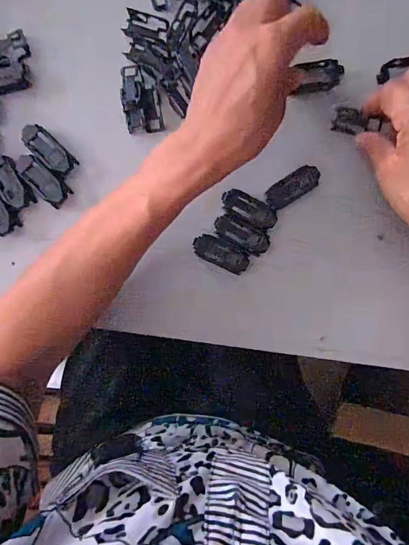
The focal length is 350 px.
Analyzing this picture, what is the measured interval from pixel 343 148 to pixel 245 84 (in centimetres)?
13.1

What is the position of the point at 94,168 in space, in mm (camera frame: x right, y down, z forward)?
(-98, -94, 320)

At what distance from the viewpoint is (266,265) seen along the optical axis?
13.36 inches

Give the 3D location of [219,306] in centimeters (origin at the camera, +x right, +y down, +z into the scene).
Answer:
(1.5, 3.2, 33.8)

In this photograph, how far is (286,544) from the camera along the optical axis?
0.710ft

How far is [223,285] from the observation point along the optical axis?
13.30 inches

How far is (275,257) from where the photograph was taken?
33.8 centimetres

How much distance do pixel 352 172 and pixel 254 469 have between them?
259mm

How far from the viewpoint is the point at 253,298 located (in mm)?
341

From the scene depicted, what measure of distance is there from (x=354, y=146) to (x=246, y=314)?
0.18 m

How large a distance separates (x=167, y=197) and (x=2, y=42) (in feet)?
0.71

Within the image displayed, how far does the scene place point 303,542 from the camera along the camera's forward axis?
8.51 inches

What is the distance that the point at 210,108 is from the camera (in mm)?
232

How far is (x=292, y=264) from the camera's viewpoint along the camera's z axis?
1.105 feet

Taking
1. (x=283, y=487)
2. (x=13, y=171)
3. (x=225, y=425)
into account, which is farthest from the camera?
(x=225, y=425)

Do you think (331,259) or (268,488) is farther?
(331,259)

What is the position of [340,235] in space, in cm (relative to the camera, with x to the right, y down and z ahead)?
(12.7, -3.5, 32.5)

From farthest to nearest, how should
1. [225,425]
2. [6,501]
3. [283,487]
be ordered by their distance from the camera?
1. [225,425]
2. [283,487]
3. [6,501]

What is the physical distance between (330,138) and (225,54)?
13.0 centimetres

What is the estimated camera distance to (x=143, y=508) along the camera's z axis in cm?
21.7

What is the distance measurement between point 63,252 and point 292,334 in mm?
216

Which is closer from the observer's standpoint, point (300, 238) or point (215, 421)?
point (300, 238)

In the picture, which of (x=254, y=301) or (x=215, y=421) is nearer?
(x=254, y=301)
